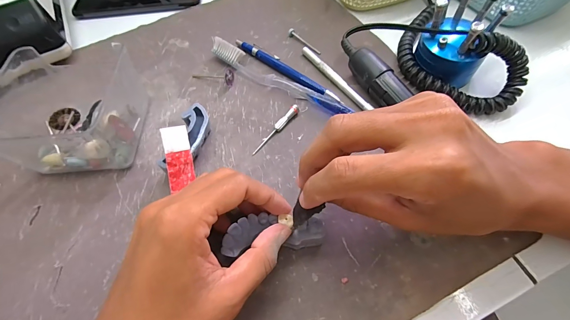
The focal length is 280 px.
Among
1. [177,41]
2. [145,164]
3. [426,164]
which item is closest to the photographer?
[426,164]

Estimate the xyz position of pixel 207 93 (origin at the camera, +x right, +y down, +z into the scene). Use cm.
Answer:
(-7.8, -6.7, 28.5)

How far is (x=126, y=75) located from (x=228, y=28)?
5.51 inches

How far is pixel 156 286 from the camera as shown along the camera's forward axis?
13.7cm

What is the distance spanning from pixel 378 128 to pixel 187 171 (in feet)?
0.502

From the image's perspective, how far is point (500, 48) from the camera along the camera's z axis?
23.8 cm

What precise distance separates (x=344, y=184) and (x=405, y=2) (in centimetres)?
31.3

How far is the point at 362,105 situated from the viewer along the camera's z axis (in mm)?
261

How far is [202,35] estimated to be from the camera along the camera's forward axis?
0.329 meters

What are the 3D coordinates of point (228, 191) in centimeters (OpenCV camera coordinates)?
(-3.2, 1.8, 16.4)

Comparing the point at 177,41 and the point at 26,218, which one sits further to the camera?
the point at 177,41

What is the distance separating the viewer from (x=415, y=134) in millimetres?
135

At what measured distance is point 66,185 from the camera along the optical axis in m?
0.240

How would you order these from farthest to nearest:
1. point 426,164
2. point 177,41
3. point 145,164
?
1. point 177,41
2. point 145,164
3. point 426,164

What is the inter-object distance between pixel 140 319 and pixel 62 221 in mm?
143

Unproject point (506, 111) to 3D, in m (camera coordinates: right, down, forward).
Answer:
(0.198, -0.043, 0.253)

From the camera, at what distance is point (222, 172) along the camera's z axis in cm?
18.9

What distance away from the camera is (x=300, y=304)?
0.618 ft

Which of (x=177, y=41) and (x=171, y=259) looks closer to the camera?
(x=171, y=259)

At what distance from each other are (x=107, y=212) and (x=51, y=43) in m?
0.193

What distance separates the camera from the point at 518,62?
0.241m

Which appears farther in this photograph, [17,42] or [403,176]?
[17,42]

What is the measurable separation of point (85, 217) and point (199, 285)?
0.139 metres
